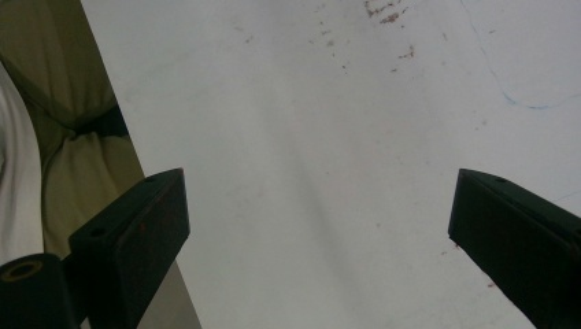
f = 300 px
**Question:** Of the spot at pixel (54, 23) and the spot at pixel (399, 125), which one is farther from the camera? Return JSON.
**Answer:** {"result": "spot at pixel (54, 23)"}

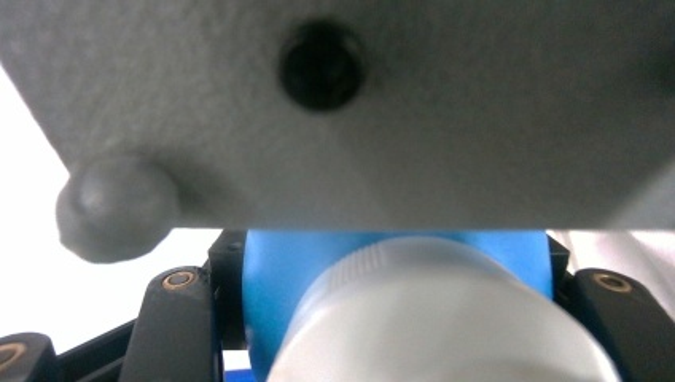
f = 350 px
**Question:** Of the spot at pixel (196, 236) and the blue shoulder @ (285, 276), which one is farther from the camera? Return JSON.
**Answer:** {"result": "spot at pixel (196, 236)"}

